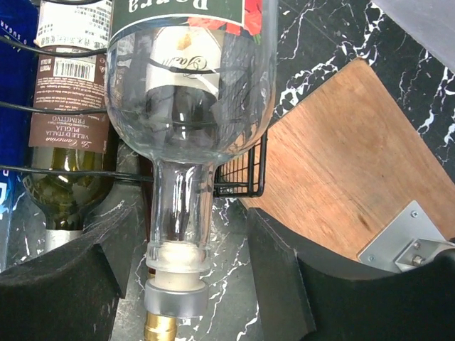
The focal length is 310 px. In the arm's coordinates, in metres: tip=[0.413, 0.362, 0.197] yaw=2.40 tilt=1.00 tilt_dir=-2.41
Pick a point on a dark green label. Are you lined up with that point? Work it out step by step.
Dark green label: at (135, 13)
Spot straight below the gripper: (189, 213)
Offset right in the image ~ -0.027 m
Offset up in the image ~ 0.089 m
Image right, in the arm's axes = (cos(yaw), sin(yaw)) = (cos(2.40), sin(2.40)) = (-0.737, 0.675)
Image up, in the arm's axes = (-sin(yaw), cos(yaw)) = (-0.675, -0.737)
Move = offset right * image right + offset up * image up = -0.027 * (-0.737, 0.675) + 0.089 * (-0.675, -0.737) = (-0.040, -0.084) m
Target = tip + move = (0.413, 0.362) + (-0.040, -0.084) = (0.373, 0.278) m
Length of the move = sqrt((-0.040)**2 + (-0.084)**2) = 0.093 m
Lined up (within 0.02 m)? 0.093 >= 0.02, so no
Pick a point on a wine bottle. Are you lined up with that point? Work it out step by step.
Wine bottle: at (74, 141)
Spot straight below the gripper: (189, 213)
Offset right in the image ~ -0.076 m
Offset up in the image ~ 0.053 m
Image right, in the arm's axes = (cos(yaw), sin(yaw)) = (cos(2.40), sin(2.40)) = (-0.737, 0.675)
Image up, in the arm's axes = (-sin(yaw), cos(yaw)) = (-0.675, -0.737)
Move = offset right * image right + offset up * image up = -0.076 * (-0.737, 0.675) + 0.053 * (-0.675, -0.737) = (0.020, -0.090) m
Target = tip + move = (0.413, 0.362) + (0.020, -0.090) = (0.433, 0.272) m
Length of the move = sqrt(0.020**2 + (-0.090)**2) = 0.092 m
Lined up (within 0.02 m)? 0.092 >= 0.02, so no
